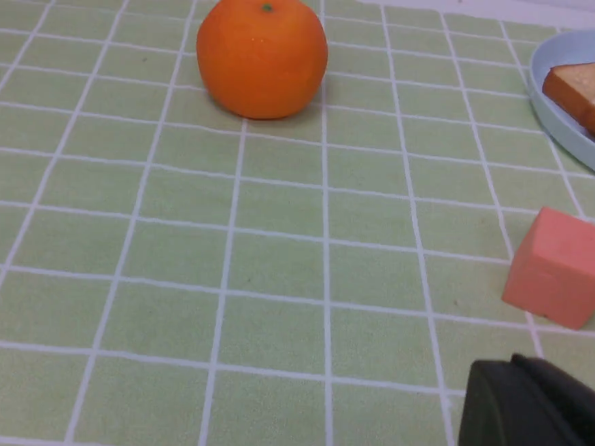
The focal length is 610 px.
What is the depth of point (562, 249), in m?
0.262
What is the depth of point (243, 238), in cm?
29.3
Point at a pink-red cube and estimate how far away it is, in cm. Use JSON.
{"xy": [562, 267], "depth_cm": 25.8}
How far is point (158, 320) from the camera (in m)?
0.254
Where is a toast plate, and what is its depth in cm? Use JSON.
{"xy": [562, 128], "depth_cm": 36.7}
